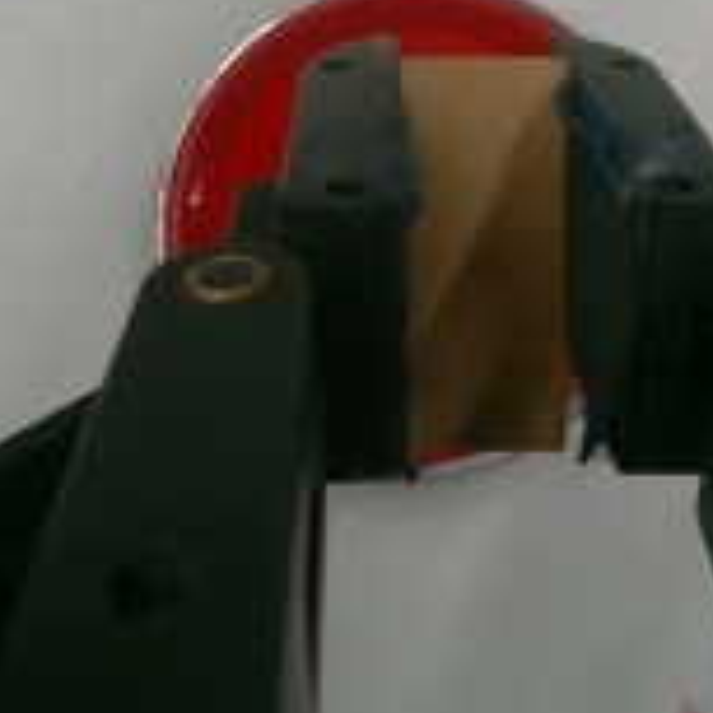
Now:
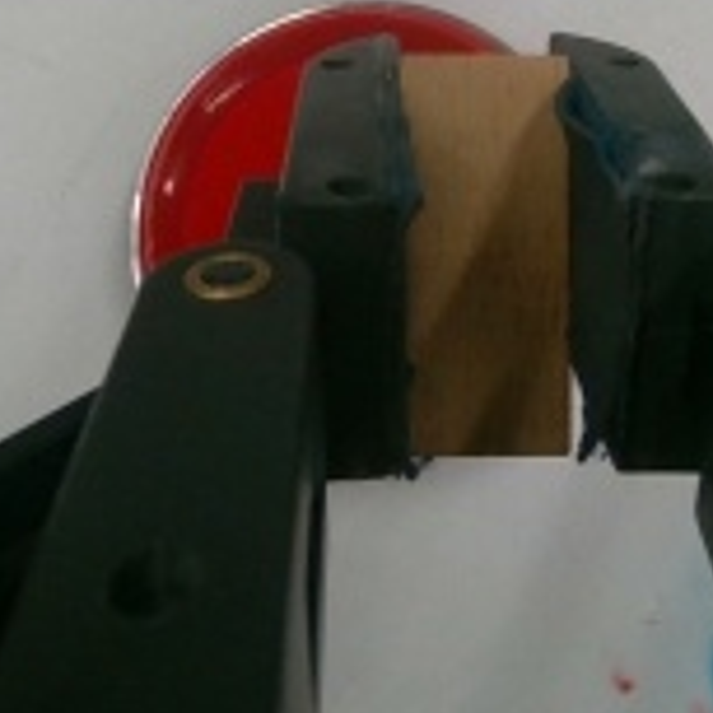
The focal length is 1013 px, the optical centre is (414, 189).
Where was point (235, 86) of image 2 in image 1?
[271, 66]
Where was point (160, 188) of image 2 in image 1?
[191, 176]
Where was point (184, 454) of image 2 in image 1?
on the gripper
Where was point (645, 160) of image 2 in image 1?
on the gripper
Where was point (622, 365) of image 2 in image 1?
on the gripper
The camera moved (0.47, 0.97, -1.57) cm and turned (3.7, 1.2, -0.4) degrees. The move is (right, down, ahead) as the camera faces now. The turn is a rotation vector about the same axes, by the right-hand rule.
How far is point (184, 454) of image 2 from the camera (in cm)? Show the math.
Match in image 1: it moves with the camera, so can't triangulate
Depth ≈ 5.7 cm
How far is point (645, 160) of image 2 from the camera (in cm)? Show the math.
Match in image 1: it moves with the camera, so can't triangulate
Depth ≈ 8.0 cm
